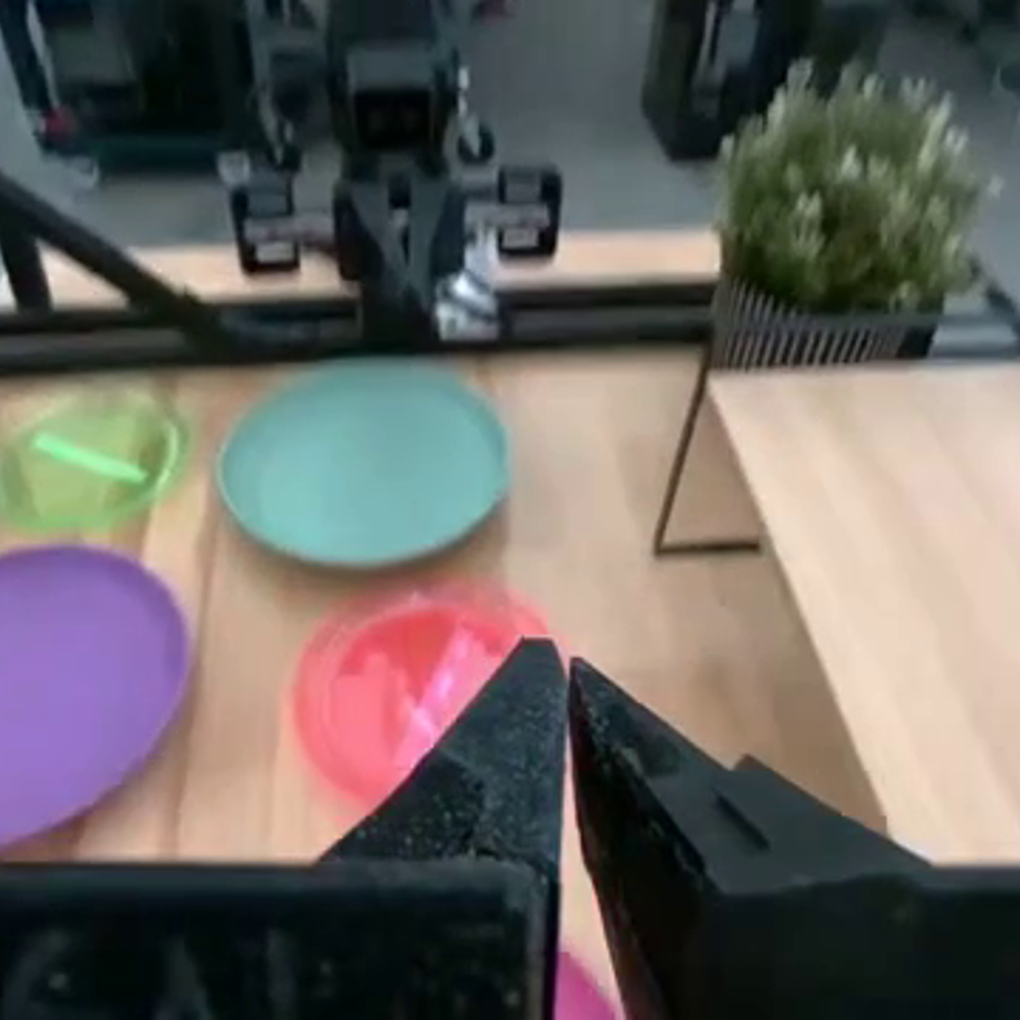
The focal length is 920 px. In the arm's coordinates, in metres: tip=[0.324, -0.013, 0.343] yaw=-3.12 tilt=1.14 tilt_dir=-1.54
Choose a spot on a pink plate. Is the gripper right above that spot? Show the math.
Pink plate: at (403, 681)
Going straight down, the gripper lands: below the picture
Gap right in the picture ~ -0.054 m
Gap up in the picture ~ 0.240 m
Picture right, in the arm's axes = (cos(yaw), sin(yaw)) = (cos(-3.12), sin(-3.12)) = (-1.000, -0.022)
Picture up, in the arm's axes = (-sin(yaw), cos(yaw)) = (0.022, -1.000)
Move = gap right * picture right + gap up * picture up = -0.054 * (-1.000, -0.022) + 0.240 * (0.022, -1.000) = (0.059, -0.239) m
Goal = tip + move = (0.324, -0.013) + (0.059, -0.239) = (0.383, -0.252) m
Distance to move = sqrt(0.059**2 + (-0.239)**2) = 0.246 m
Lined up (within 0.02 m)? 0.246 >= 0.02, so no
